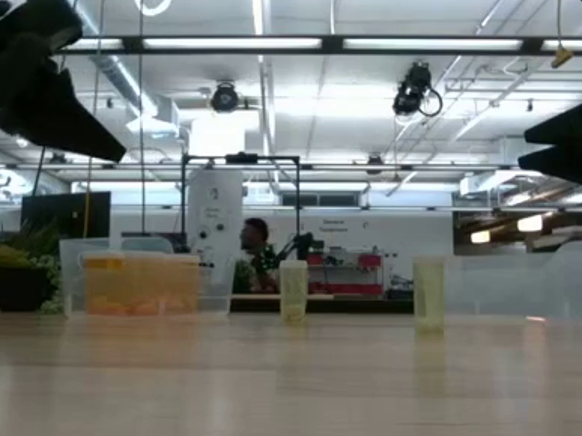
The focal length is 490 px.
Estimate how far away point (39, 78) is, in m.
0.363
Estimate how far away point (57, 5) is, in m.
0.390
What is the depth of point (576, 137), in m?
0.397
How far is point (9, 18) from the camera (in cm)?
38.0
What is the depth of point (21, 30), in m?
0.320
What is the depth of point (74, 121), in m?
0.394
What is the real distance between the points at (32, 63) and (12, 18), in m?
0.090
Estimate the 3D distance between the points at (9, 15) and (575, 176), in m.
0.497
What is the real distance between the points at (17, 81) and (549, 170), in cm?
44.3
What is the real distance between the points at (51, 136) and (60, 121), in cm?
1.6
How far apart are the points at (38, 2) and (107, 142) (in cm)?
11.7
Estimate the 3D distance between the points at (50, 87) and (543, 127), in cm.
39.8
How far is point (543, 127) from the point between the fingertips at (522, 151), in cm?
3.3
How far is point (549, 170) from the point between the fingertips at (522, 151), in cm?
3.5
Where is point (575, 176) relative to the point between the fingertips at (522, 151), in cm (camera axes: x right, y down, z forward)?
4.9, 2.3, 0.2
